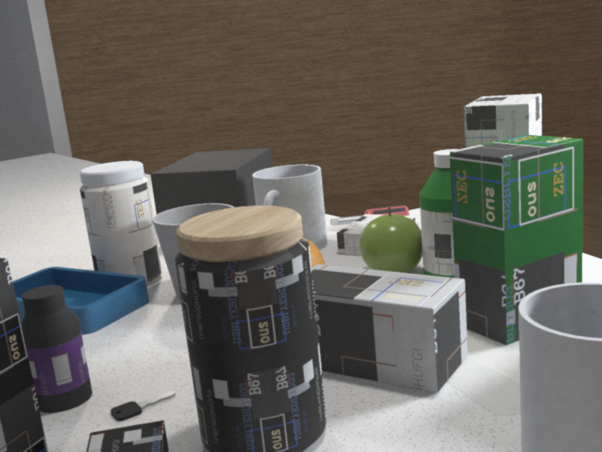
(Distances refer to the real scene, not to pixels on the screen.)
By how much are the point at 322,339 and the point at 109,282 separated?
322 mm

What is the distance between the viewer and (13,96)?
226.1 centimetres

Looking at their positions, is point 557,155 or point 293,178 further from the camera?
point 293,178

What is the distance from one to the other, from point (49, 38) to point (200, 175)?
1.273m

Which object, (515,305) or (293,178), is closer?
(515,305)

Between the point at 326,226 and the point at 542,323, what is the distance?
0.598 meters

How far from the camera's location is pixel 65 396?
0.552 m

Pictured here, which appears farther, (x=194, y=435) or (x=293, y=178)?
(x=293, y=178)

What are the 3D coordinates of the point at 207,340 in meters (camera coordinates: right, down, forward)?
(-0.057, 0.070, 0.438)

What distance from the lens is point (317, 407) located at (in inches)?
18.46

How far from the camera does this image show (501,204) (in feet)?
1.835

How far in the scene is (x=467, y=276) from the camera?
610 millimetres

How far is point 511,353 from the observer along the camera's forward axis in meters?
0.574

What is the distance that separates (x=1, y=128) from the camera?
2457 mm

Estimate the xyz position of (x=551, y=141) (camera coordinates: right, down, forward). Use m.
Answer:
(0.208, -0.070, 0.597)

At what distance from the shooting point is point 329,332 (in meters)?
0.561
